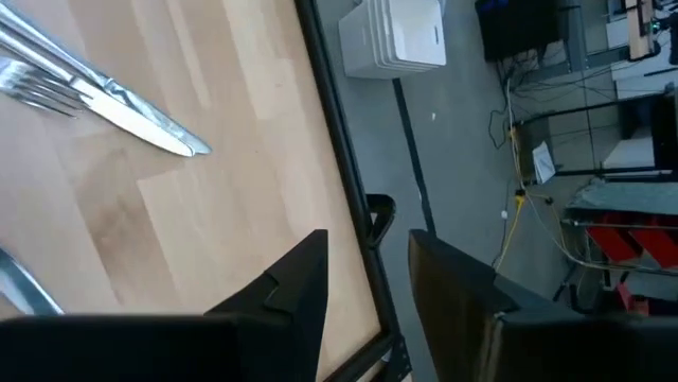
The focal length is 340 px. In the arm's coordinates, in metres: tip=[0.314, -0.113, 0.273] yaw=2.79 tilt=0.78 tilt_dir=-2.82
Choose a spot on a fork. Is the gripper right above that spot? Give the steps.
Fork: at (29, 84)
Spot straight below the gripper: (171, 229)
Offset right in the image ≈ -0.110 m
Offset up in the image ≈ 0.115 m
Image right, in the arm's axes = (cos(yaw), sin(yaw)) = (cos(2.79), sin(2.79)) = (-0.939, 0.344)
Image up, in the arm's axes = (-sin(yaw), cos(yaw)) = (-0.344, -0.939)
Move = offset right · image right + offset up · image up = -0.110 · (-0.939, 0.344) + 0.115 · (-0.344, -0.939) = (0.064, -0.146) m
Goal = tip + move = (0.314, -0.113) + (0.064, -0.146) = (0.378, -0.259) m
Length of the move = √(0.064² + (-0.146)²) = 0.159 m
Lined up (within 0.02 m)? 0.159 ≥ 0.02, so no
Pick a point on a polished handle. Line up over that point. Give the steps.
Polished handle: at (19, 21)
Spot straight below the gripper: (171, 229)
Offset right in the image ≈ -0.118 m
Offset up in the image ≈ 0.161 m
Image right, in the arm's axes = (cos(yaw), sin(yaw)) = (cos(2.79), sin(2.79)) = (-0.939, 0.344)
Image up, in the arm's axes = (-sin(yaw), cos(yaw)) = (-0.344, -0.939)
Move = offset right · image right + offset up · image up = -0.118 · (-0.939, 0.344) + 0.161 · (-0.344, -0.939) = (0.055, -0.192) m
Goal = tip + move = (0.314, -0.113) + (0.055, -0.192) = (0.369, -0.305) m
Length of the move = √(0.055² + (-0.192)²) = 0.200 m
Lined up before moving (within 0.02 m)? 0.200 ≥ 0.02, so no
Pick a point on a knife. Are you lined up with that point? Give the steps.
Knife: at (144, 110)
Spot straight below the gripper: (171, 229)
Offset right in the image ≈ -0.029 m
Offset up in the image ≈ 0.110 m
Image right, in the arm's axes = (cos(yaw), sin(yaw)) = (cos(2.79), sin(2.79)) = (-0.939, 0.344)
Image up, in the arm's axes = (-sin(yaw), cos(yaw)) = (-0.344, -0.939)
Move = offset right · image right + offset up · image up = -0.029 · (-0.939, 0.344) + 0.110 · (-0.344, -0.939) = (-0.011, -0.113) m
Goal = tip + move = (0.314, -0.113) + (-0.011, -0.113) = (0.303, -0.226) m
Length of the move = √((-0.011)² + (-0.113)²) = 0.114 m
Lined up (within 0.02 m)? 0.114 ≥ 0.02, so no
